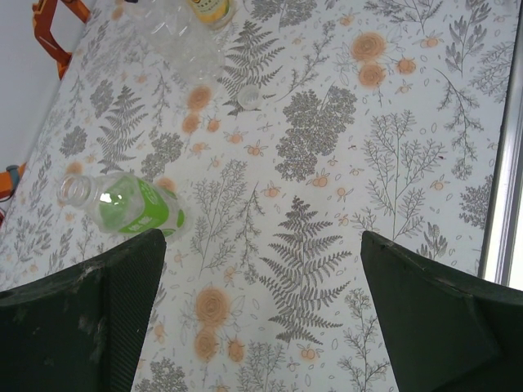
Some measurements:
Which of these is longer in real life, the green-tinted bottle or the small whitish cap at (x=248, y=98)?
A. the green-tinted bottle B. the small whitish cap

A. the green-tinted bottle

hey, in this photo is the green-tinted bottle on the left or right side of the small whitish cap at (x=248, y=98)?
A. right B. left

B. left

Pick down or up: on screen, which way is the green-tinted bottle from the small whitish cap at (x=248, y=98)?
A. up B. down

B. down

